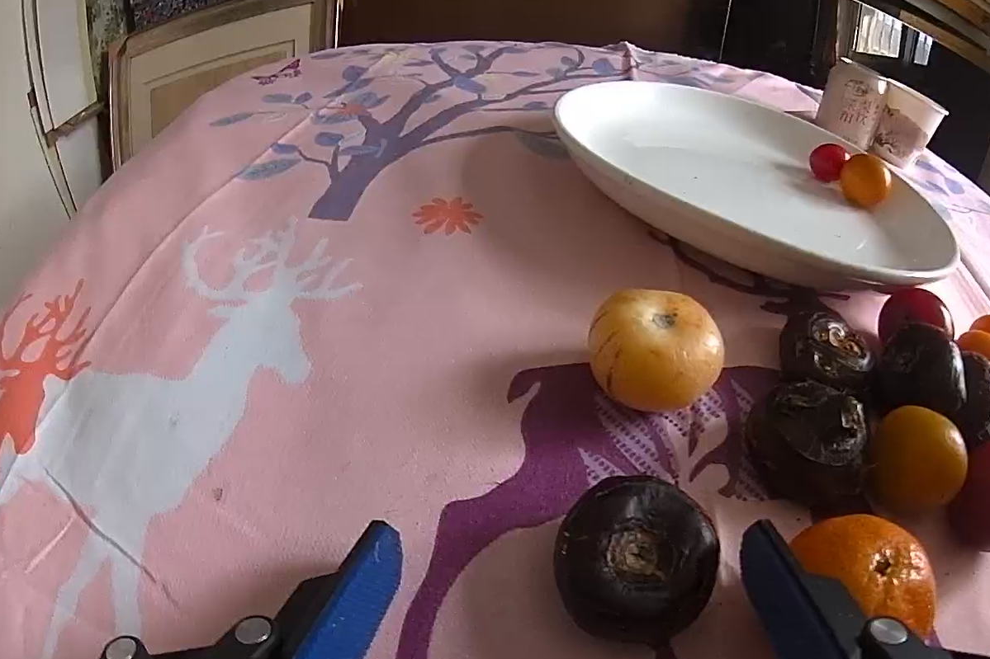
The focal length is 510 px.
Suppose a lens blur is added that grows stronger with distance from the camera. Which of the yellow fruit at column 654, row 347 or the red cherry-sized fruit at column 826, row 160 would be less blurred? the yellow fruit
To shift a zoomed-in viewing window from the red cherry-sized fruit at column 826, row 160 over to the yellow fruit at column 654, row 347, would the window move left or right? left
Does a push to the right in the image carry the red cherry-sized fruit at column 826, row 160 away from or toward the dark round fruit at column 637, row 569? away from
In a vertically flipped version of this photo, is the white plate at column 701, row 182 on the left or right? right
